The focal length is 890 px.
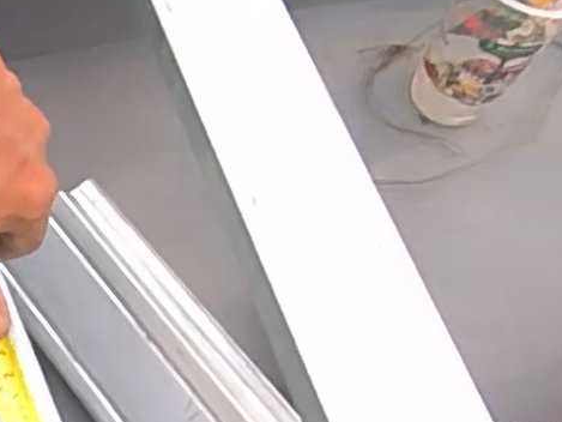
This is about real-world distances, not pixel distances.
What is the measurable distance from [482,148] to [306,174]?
0.28 metres

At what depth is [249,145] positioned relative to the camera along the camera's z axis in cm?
48.6

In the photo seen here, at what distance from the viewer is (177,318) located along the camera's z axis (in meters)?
0.56

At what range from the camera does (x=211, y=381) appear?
544mm

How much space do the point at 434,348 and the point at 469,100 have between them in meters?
0.28

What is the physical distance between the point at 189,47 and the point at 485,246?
0.34 m

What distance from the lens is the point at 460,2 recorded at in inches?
27.64

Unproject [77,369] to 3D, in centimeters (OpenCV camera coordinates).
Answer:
(-12.8, 10.0, 54.8)

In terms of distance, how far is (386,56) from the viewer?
0.76 m

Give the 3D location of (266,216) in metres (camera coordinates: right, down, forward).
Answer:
(-0.008, 0.003, 0.470)

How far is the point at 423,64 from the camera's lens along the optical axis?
0.72m

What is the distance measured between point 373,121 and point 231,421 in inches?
11.80

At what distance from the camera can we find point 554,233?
2.538 feet

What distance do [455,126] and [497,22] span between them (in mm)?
84

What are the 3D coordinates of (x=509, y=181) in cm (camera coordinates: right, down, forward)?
(17.6, -2.3, 74.2)

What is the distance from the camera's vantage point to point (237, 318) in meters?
0.65

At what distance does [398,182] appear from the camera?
694 mm
